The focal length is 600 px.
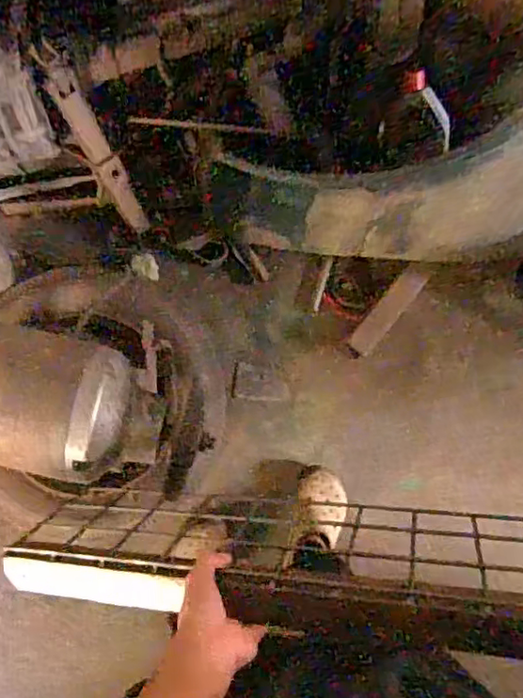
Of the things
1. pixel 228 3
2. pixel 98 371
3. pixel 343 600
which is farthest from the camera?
pixel 228 3

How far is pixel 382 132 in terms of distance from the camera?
1203mm

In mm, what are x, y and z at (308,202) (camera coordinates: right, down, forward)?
(81, -267, 1207)

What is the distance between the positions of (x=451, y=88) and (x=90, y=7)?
62.2cm

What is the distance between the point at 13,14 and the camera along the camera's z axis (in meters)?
0.999

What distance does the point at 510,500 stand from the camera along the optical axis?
130.2 cm

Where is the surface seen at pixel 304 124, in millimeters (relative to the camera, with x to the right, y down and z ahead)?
(72, -407, 1208)

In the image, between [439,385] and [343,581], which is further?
[439,385]

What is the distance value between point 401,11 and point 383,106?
0.142 metres

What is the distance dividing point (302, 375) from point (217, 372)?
18.0 cm

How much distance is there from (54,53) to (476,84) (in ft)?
2.291

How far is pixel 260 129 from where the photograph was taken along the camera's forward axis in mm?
1215

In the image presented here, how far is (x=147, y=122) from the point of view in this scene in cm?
115.9

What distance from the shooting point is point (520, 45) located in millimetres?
1031

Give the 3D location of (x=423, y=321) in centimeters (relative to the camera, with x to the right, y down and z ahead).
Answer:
(31.2, -4.5, 125.7)

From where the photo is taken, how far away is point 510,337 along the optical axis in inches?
49.51

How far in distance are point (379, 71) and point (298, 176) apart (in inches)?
8.35

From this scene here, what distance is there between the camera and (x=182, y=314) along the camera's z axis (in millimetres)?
1276

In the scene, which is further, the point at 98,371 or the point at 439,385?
the point at 439,385

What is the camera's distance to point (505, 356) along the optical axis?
1264 mm

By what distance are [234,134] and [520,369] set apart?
72.3cm

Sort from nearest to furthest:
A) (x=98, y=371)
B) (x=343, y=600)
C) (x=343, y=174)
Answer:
1. (x=343, y=600)
2. (x=98, y=371)
3. (x=343, y=174)

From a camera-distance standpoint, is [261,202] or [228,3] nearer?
[228,3]
